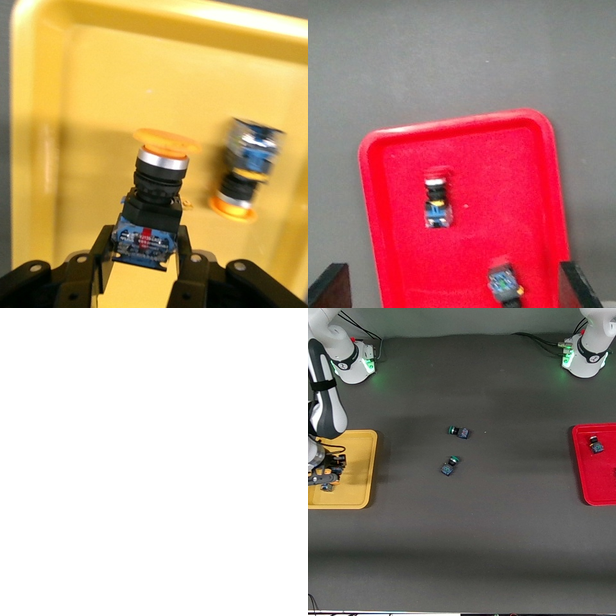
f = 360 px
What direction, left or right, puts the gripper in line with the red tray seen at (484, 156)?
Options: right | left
right
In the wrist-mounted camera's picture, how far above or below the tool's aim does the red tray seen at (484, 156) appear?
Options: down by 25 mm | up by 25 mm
up by 25 mm
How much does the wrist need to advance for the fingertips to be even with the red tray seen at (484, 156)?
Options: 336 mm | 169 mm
336 mm
